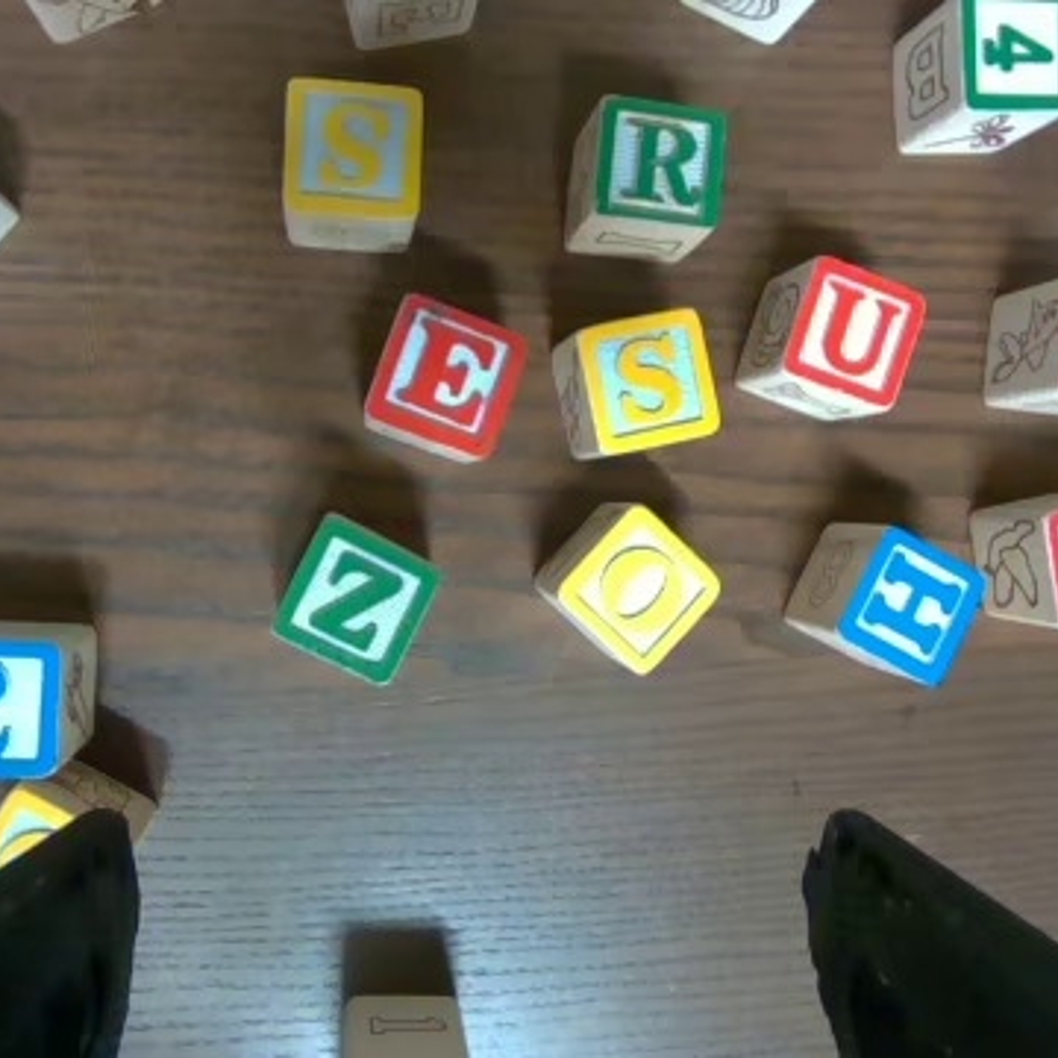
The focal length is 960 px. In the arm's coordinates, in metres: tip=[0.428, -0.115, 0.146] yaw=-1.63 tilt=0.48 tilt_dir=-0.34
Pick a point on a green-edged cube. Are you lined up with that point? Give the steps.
Green-edged cube: at (362, 586)
Where the gripper would land: (384, 680)
Error right in the picture ~ -0.005 m
Error up in the picture ~ 0.021 m
Picture right, in the arm's axes = (cos(yaw), sin(yaw)) = (cos(-1.63), sin(-1.63)) = (-0.059, -0.998)
Picture up, in the arm's axes = (-sin(yaw), cos(yaw)) = (0.998, -0.059)
Move = error right * picture right + error up * picture up = -0.005 * (-0.059, -0.998) + 0.021 * (0.998, -0.059) = (0.021, 0.004) m
Target = tip + move = (0.428, -0.115) + (0.021, 0.004) = (0.449, -0.111) m
Length of the move = sqrt(0.021**2 + 0.004**2) = 0.021 m
Lined up (within 0.02 m)? 0.021 >= 0.02, so no
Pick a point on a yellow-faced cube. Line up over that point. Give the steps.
Yellow-faced cube: at (630, 586)
Where the gripper would land: (384, 680)
Error right in the picture ~ 0.057 m
Error up in the picture ~ 0.021 m
Picture right, in the arm's axes = (cos(yaw), sin(yaw)) = (cos(-1.63), sin(-1.63)) = (-0.059, -0.998)
Picture up, in the arm's axes = (-sin(yaw), cos(yaw)) = (0.998, -0.059)
Move = error right * picture right + error up * picture up = 0.057 * (-0.059, -0.998) + 0.021 * (0.998, -0.059) = (0.018, -0.058) m
Target = tip + move = (0.428, -0.115) + (0.018, -0.058) = (0.446, -0.173) m
Length of the move = sqrt(0.018**2 + (-0.058)**2) = 0.061 m
Lined up before the move (within 0.02 m)? 0.061 >= 0.02, so no
